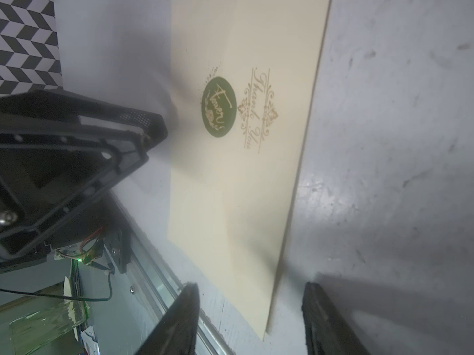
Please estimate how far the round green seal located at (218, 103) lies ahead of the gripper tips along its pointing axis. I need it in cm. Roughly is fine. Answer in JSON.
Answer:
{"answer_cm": 6}
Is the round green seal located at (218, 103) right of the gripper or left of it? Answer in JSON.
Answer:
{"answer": "left"}
